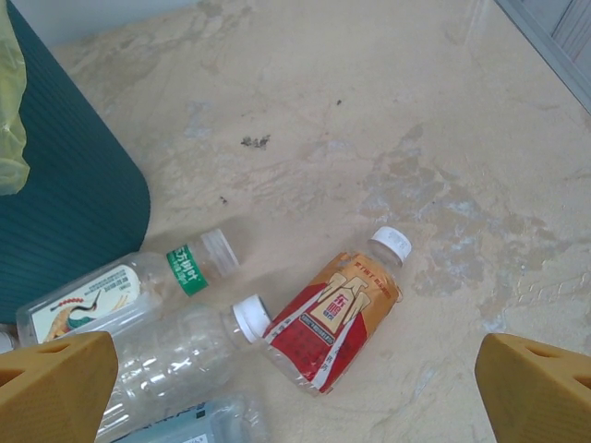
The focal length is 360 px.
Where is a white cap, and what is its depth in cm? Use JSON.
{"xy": [251, 314], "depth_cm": 26.3}
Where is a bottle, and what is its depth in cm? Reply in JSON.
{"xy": [134, 290], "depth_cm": 27.1}
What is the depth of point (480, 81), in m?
0.38
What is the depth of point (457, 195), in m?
0.33
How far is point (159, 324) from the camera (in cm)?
26.2
